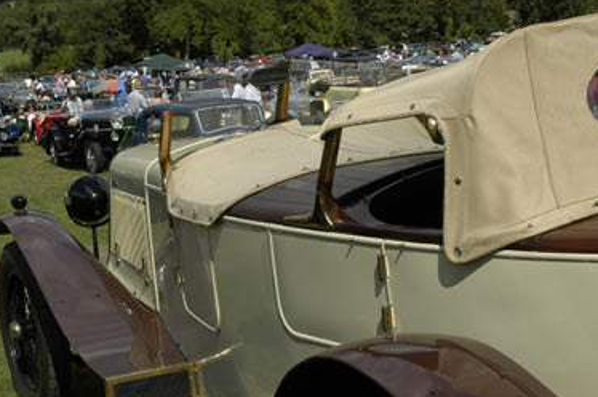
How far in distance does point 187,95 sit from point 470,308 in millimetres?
19106

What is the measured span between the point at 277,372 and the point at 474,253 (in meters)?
1.21

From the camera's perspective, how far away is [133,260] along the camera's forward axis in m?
5.23

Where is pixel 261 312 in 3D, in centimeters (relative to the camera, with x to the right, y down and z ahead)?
(-15, 45, 340)

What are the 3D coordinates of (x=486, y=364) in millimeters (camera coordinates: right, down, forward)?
(476, 419, 2208)

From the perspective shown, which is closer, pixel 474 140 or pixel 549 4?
pixel 474 140

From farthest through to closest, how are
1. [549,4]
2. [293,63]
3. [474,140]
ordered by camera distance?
1. [549,4]
2. [293,63]
3. [474,140]

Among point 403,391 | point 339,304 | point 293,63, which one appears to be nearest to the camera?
point 403,391

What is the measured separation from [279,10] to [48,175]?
51.5m

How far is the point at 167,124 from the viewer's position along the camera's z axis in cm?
438

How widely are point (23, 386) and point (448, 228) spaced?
3.84m

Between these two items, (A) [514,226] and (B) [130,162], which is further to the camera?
(B) [130,162]

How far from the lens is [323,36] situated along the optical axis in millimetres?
67194

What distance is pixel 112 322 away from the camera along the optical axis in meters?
4.51

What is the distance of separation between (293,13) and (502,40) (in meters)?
67.1

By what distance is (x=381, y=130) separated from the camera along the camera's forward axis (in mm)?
4267

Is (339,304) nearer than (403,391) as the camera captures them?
No

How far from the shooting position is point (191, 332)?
13.7ft

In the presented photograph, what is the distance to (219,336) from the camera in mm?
3798

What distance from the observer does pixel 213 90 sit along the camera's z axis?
812 inches

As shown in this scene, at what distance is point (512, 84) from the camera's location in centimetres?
251

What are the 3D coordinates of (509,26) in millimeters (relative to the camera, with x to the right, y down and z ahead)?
(17307, -14146, 72066)

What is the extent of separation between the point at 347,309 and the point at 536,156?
841 millimetres
